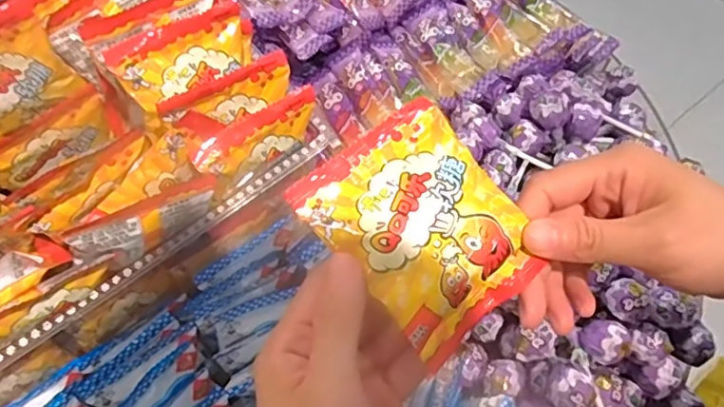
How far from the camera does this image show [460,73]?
0.47 m

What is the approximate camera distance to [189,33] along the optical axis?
0.32 m

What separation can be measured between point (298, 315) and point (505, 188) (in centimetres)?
21.4

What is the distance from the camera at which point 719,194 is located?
23.6 cm

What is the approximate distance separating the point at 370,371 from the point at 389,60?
30.1 cm

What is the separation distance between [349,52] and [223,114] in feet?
0.66

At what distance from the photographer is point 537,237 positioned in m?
0.24

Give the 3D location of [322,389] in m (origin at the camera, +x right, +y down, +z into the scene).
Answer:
(-0.014, 0.064, 0.203)

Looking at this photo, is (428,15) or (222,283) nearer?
(222,283)

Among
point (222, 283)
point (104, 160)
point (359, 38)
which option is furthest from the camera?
point (359, 38)

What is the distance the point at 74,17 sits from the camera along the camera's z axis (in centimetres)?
33.5

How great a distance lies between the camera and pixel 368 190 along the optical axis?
9.26 inches

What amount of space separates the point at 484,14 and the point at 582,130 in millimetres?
160

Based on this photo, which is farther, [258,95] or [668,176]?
[258,95]

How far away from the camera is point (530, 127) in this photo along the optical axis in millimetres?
414

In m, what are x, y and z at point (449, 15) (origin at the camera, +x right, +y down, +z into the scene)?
(0.077, -0.164, 0.511)

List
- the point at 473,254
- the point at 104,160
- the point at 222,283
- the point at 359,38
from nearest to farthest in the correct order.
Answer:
the point at 473,254
the point at 104,160
the point at 222,283
the point at 359,38

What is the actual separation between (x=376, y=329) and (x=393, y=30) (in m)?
0.33

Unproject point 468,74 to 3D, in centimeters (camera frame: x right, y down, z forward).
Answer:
(8.6, -10.3, 46.9)

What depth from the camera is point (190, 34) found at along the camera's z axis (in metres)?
0.32

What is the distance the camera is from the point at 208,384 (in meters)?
0.36

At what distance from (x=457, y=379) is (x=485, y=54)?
0.27 meters

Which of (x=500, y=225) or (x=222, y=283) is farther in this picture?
(x=222, y=283)
